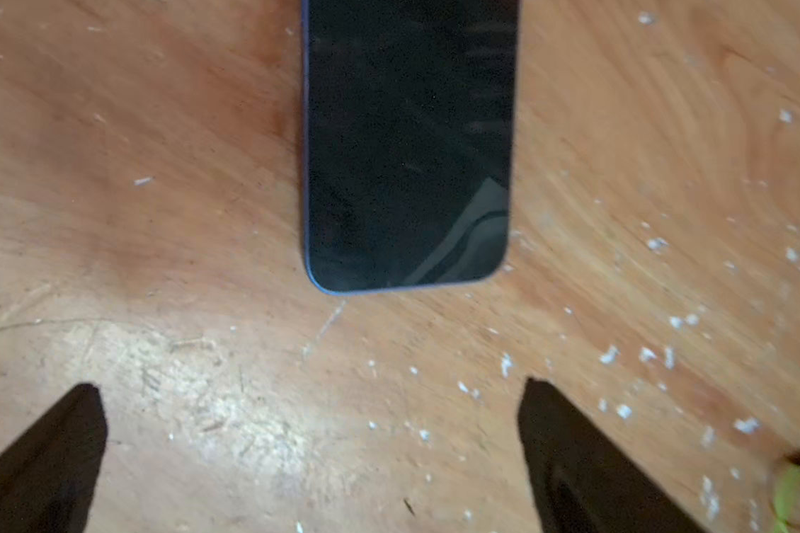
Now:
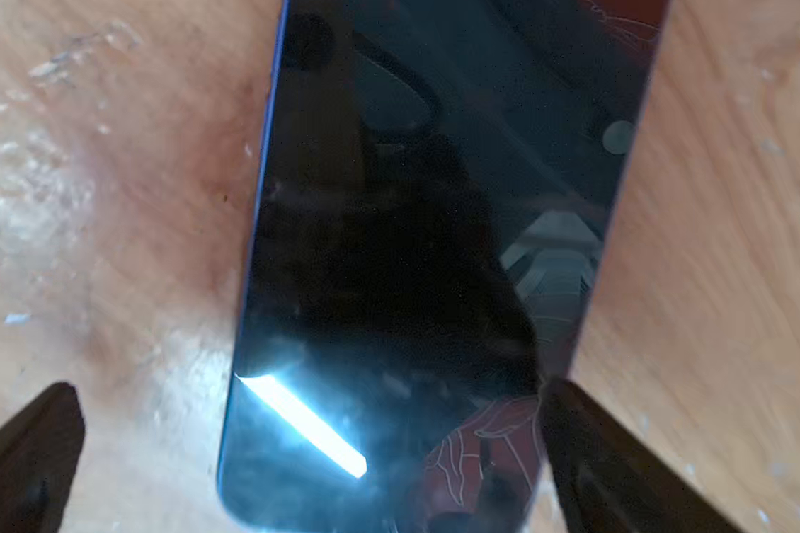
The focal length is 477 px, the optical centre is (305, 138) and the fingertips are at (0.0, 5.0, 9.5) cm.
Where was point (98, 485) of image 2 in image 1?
[216, 300]
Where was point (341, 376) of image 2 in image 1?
[376, 169]
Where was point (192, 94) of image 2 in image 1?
out of view
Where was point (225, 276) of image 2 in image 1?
[285, 123]
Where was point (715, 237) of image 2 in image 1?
[580, 44]
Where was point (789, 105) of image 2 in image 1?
out of view
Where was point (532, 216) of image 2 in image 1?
[473, 38]
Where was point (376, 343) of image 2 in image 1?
[395, 142]
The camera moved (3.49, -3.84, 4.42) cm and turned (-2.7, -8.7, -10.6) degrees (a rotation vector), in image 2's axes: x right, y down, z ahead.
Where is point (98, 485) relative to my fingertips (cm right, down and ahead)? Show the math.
Same point in image 1: (216, 300)
Lens distortion: small
Without the rotation = (216, 300) rotated by (2.7, 8.7, 10.6) degrees = (265, 261)
Disparity in y = 261 - 485 = -224 px
Pixels from centre = 261 - 138 = 123 px
Depth = (focal length · move down - pixels from centre · move ahead) / disparity = (477 · (-3.84) - 123 · 4.42) / (-224) = (-1831.68 - 543.66) / (-224) = -2375.34 / (-224) = 10.6 cm
Right of the camera ≈ -4.6 cm
Down from the camera ≈ 7.3 cm
From the fingertips = (right, down, depth) - fingertips = (-4.6, 7.3, 10.6) - (0.0, 5.0, 9.5) = (-4.6, 2.3, 1.1) cm
Would closing now pinch that exact spot? no
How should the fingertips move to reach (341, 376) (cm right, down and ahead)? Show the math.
Same point in image 1: (376, 169)
Lens distortion: small
Without the rotation = (376, 169) rotated by (2.7, 8.7, 10.6) degrees = (446, 167)
Disparity in y = 167 - 376 = -209 px
Pixels from centre = 167 - 138 = 29 px
Depth = (focal length · move down - pixels from centre · move ahead) / disparity = (477 · (-3.84) - 29 · 4.42) / (-209) = (-1831.68 - 128.18) / (-209) = -1959.86 / (-209) = 9.4 cm
Right of the camera ≈ 0.7 cm
Down from the camera ≈ 4.4 cm
From the fingertips = (right, down, depth) - fingertips = (0.7, 4.4, 9.4) - (0.0, 5.0, 9.5) = (0.7, -0.6, -0.1) cm
Would closing now pinch that exact spot? yes
